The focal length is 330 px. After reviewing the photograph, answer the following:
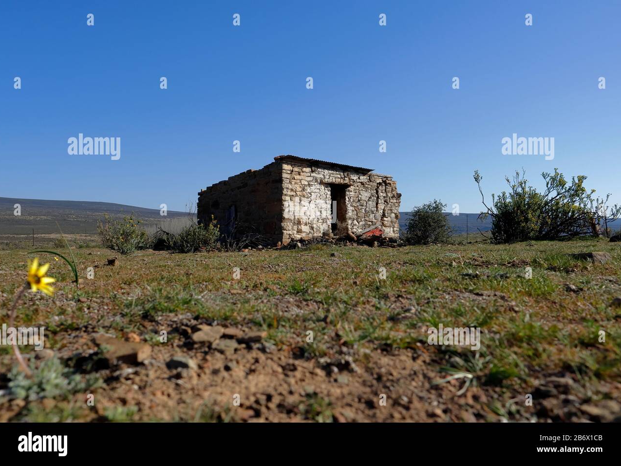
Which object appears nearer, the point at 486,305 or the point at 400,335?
the point at 400,335

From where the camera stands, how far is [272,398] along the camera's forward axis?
5.26 ft

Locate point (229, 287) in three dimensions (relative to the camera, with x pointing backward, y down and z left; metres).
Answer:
(-3.84, 0.63, 0.94)

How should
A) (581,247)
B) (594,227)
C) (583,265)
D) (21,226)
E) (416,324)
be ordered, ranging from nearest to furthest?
(416,324), (583,265), (581,247), (594,227), (21,226)

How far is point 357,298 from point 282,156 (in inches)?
337

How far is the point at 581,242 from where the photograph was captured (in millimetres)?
11767

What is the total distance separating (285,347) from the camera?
83.9 inches

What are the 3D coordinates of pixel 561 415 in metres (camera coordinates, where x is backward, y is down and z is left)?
(-1.45, 0.79, -1.09)

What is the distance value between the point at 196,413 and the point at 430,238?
1437 centimetres

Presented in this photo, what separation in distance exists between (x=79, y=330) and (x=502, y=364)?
2762 millimetres

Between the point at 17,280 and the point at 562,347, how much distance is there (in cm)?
588

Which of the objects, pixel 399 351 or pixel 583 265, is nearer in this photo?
pixel 399 351

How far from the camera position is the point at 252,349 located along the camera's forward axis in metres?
2.09

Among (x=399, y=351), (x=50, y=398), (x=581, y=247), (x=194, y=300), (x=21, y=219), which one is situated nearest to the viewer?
(x=50, y=398)

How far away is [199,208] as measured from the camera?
51.0 ft

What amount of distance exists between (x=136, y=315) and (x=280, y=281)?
186cm

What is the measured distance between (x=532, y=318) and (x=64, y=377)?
304cm

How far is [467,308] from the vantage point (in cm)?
280

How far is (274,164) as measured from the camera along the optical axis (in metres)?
11.4

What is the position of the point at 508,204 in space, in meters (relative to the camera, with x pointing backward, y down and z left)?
(-15.32, -1.28, -9.05)

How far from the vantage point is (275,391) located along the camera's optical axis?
167cm

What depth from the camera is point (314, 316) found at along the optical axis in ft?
8.93

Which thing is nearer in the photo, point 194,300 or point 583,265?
point 194,300
